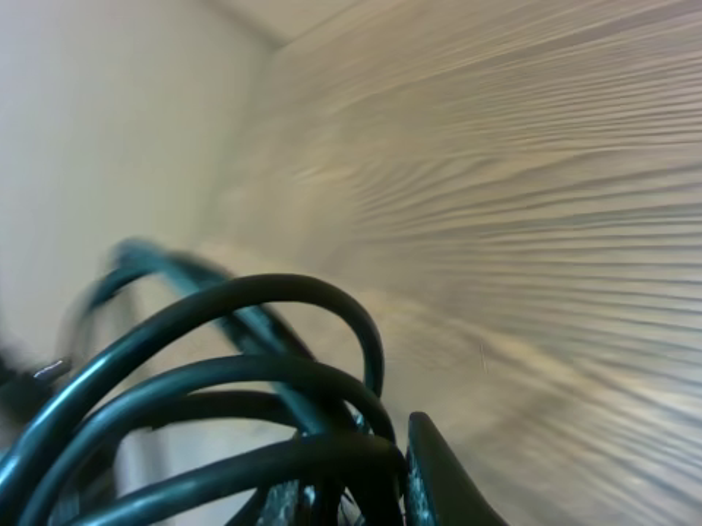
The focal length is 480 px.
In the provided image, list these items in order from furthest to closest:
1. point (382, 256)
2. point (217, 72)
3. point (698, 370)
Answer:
point (217, 72), point (382, 256), point (698, 370)

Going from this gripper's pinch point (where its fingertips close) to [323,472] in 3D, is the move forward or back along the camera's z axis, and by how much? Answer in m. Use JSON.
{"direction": "back", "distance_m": 0.025}

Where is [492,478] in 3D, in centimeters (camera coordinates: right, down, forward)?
(7.8, 11.9, 25.7)

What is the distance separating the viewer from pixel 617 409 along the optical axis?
0.708 ft

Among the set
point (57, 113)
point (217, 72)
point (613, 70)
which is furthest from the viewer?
point (217, 72)

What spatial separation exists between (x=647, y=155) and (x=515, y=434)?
0.167 meters

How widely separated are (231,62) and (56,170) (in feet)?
1.161

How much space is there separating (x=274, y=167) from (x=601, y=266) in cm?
53.6

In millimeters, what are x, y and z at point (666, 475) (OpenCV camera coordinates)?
(134, 91, 192)

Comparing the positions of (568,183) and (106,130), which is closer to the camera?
(568,183)

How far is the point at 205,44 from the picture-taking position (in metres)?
0.863

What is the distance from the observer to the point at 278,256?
582 millimetres

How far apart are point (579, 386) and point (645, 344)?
39 millimetres

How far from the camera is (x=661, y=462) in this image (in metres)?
0.194

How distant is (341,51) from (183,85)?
358mm

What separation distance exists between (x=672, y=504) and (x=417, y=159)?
0.307m

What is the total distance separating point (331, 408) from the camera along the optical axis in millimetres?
96

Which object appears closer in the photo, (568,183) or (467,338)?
(568,183)

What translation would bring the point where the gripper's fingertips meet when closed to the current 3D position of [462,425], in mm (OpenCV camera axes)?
(62, 65, 190)

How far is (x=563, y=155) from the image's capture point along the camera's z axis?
288 millimetres

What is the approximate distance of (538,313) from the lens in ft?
0.875

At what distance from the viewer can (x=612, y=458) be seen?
0.693 feet

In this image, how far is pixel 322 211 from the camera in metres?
0.528

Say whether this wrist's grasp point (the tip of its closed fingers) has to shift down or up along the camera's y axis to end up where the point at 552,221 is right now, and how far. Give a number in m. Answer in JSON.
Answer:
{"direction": "up", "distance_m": 0.060}

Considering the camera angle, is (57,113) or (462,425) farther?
(57,113)

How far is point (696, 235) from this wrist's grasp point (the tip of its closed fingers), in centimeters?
20.1

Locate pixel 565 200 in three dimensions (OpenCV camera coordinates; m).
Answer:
(0.129, -0.037, 0.276)
